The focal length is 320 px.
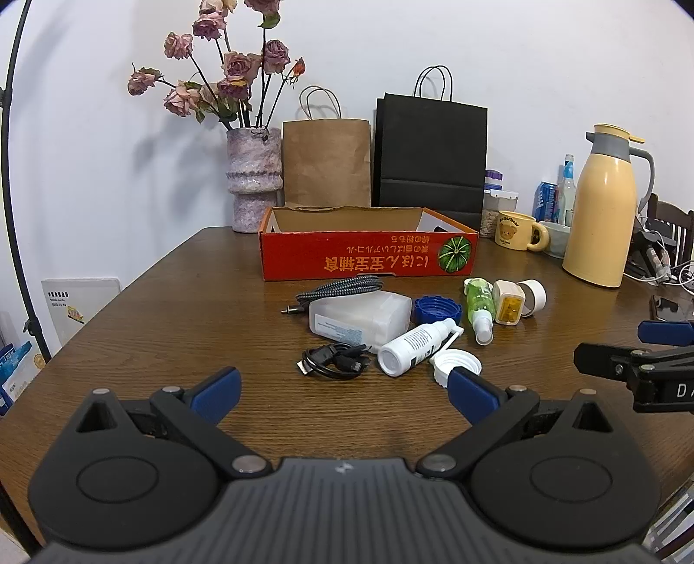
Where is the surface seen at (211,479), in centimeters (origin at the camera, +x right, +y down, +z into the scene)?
(-2.6, 3.7, 5.1)

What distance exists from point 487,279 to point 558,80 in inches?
30.89

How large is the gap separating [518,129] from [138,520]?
1.025m

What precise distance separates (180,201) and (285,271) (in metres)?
0.544

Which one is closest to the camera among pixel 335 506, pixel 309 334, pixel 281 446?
pixel 335 506

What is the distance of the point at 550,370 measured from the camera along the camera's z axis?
26.7 cm

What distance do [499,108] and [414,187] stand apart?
0.387 meters

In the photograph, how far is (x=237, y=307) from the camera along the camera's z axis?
1.243ft

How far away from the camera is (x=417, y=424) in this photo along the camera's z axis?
0.710 feet

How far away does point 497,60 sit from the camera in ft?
2.187

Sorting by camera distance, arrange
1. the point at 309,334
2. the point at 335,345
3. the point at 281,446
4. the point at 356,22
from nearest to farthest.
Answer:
the point at 281,446, the point at 335,345, the point at 309,334, the point at 356,22

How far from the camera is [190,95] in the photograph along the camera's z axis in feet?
1.629

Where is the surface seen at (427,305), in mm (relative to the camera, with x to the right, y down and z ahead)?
(94, 18, 367)

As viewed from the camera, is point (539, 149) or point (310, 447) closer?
point (310, 447)

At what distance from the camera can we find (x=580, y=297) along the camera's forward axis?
17.33 inches

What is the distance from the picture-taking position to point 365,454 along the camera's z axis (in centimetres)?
19.1

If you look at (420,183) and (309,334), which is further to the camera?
(420,183)

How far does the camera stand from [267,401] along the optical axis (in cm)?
23.4

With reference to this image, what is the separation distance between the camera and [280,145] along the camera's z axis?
0.688m

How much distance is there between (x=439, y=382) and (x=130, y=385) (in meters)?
0.269

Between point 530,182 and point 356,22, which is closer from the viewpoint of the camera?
point 356,22

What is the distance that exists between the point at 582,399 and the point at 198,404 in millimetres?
125

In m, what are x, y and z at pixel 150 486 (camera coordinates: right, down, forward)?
(-0.037, 0.037, 0.045)
